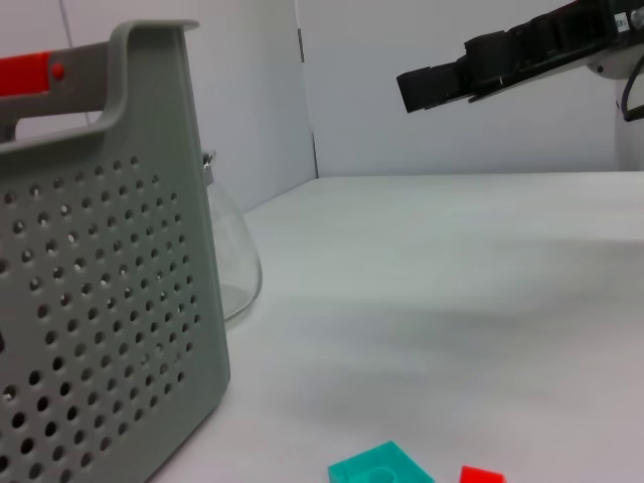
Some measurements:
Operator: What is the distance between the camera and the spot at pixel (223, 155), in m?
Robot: 0.709 meters
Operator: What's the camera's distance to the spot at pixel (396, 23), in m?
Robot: 0.782 meters
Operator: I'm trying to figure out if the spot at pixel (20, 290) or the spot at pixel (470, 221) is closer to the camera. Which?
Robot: The spot at pixel (20, 290)
